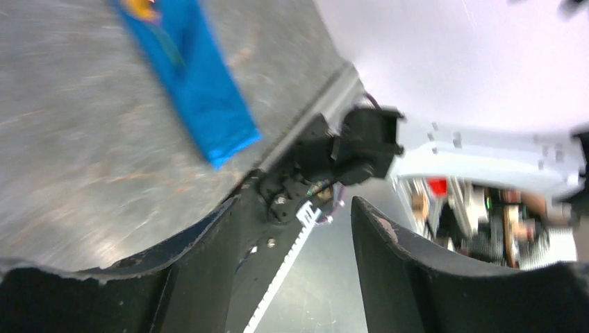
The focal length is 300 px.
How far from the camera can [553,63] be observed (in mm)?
496

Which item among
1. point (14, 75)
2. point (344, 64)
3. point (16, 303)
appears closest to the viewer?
point (16, 303)

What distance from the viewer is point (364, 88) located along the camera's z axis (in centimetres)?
65.6

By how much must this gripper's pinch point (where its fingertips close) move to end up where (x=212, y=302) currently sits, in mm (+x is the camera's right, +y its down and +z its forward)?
(-27, 25, -52)

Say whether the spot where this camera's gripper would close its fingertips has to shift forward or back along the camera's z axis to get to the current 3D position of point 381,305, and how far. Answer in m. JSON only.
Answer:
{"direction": "back", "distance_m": 0.053}

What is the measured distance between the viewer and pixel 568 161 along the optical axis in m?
0.311

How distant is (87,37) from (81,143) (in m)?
0.090

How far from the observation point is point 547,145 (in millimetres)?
322

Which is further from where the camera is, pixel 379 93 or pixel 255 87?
pixel 379 93

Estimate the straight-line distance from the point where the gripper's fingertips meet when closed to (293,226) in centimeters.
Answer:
26.9

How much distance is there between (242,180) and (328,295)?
23.2cm

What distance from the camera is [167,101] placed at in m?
0.295

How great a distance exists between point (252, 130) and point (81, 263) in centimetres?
20.3

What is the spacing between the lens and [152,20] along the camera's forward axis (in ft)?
0.936

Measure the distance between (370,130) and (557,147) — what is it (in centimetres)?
19.8

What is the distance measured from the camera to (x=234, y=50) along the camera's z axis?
37.3 centimetres

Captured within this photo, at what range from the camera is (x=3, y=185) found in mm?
197

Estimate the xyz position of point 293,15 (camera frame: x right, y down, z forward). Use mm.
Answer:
(-10, -246, 483)

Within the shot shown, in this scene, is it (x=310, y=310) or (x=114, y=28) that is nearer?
(x=114, y=28)

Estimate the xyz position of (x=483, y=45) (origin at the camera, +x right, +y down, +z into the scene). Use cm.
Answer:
(32.2, -21.5, 52.2)

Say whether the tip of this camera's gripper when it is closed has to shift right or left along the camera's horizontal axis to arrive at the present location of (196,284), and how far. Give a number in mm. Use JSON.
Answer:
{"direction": "left", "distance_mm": 27}

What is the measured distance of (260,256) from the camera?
357 millimetres

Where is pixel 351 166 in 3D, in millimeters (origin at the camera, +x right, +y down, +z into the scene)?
(62, -1, 357)

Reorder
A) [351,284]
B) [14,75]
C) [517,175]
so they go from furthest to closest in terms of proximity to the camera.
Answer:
[351,284] > [517,175] > [14,75]

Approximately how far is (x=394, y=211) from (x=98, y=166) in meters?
0.600

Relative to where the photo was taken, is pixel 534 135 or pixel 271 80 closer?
pixel 534 135

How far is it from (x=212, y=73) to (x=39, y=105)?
0.152 meters
